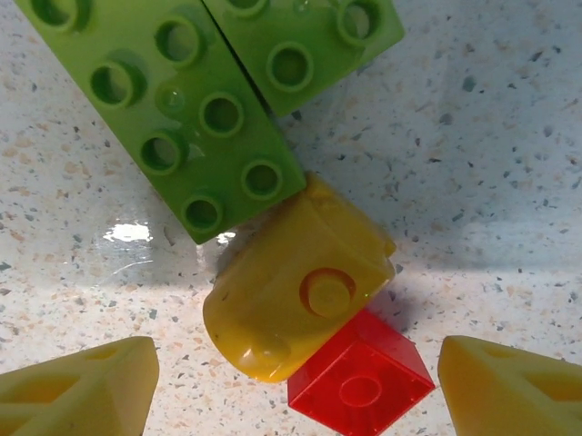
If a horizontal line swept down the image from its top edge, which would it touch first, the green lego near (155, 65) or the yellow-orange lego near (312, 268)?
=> the green lego
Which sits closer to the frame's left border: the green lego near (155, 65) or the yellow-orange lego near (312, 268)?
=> the green lego
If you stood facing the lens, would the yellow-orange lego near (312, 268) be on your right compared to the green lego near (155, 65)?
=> no
